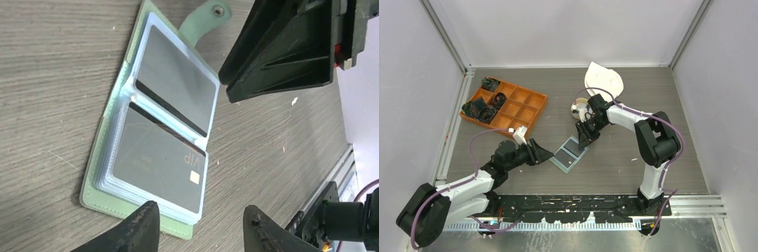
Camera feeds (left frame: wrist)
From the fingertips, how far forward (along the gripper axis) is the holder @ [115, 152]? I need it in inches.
1.9
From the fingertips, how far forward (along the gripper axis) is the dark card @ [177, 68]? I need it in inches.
5.4
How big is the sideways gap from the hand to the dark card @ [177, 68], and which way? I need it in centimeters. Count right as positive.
-1.9
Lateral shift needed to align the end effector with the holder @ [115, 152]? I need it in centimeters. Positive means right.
-5.2
